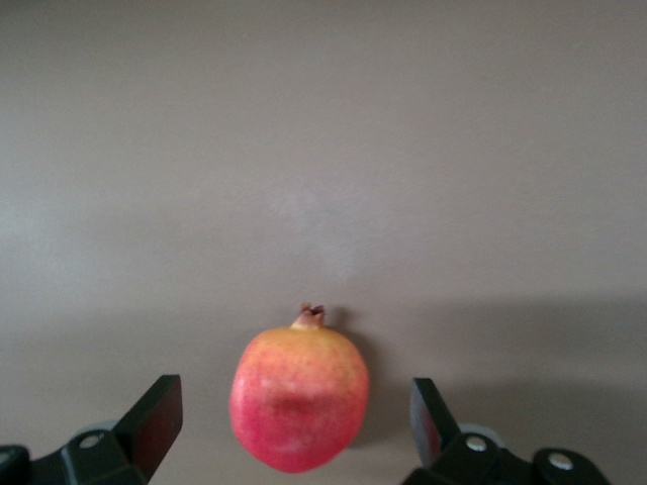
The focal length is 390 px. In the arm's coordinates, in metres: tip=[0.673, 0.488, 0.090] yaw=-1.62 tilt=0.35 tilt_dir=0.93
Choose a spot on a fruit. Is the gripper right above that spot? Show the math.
Fruit: at (299, 397)
Where the gripper would land: (321, 369)
Gap right in the image ≈ -0.009 m
Gap up in the image ≈ -0.012 m
Image right, in the arm's axes = (cos(yaw), sin(yaw)) = (cos(-1.62), sin(-1.62)) = (-0.049, -0.999)
Image up, in the arm's axes = (-sin(yaw), cos(yaw)) = (0.999, -0.049)
Move = gap right × image right + gap up × image up = -0.009 × (-0.049, -0.999) + (-0.012) × (0.999, -0.049) = (-0.012, 0.010) m
New position = tip + move = (0.673, 0.488) + (-0.012, 0.010) = (0.661, 0.498) m
Distance to move = √((-0.012)² + 0.010²) = 0.016 m
Lined up (within 0.02 m)? 0.016 < 0.02, so yes
